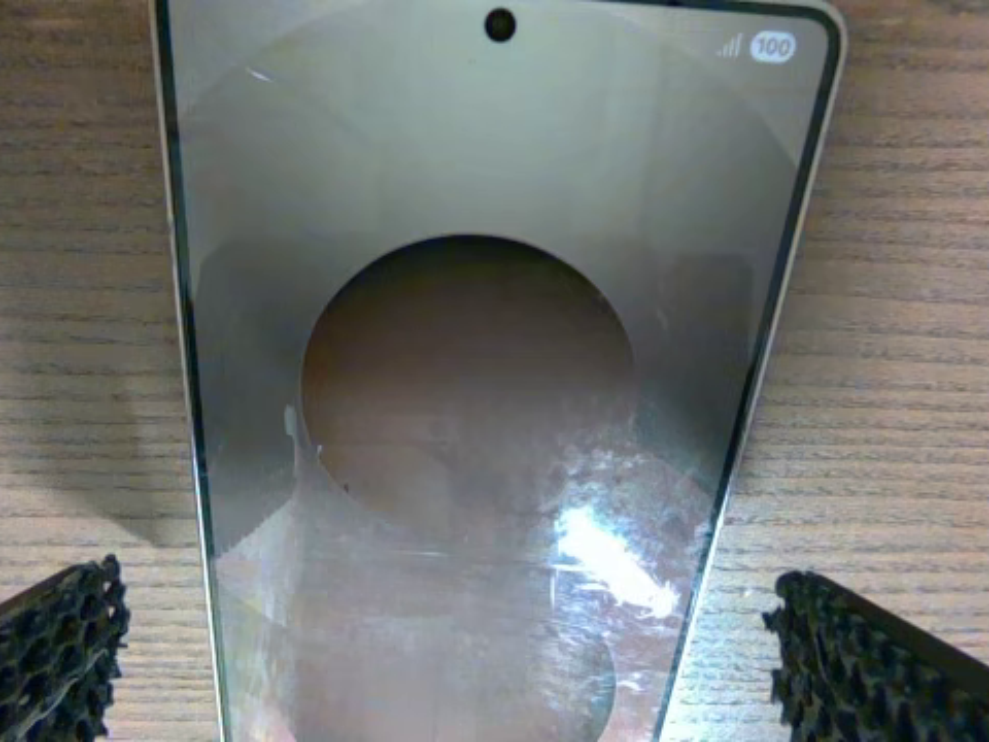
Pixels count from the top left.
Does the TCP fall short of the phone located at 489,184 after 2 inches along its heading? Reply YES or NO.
NO
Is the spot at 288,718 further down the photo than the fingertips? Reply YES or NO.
YES
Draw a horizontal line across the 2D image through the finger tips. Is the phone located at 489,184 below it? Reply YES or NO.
NO
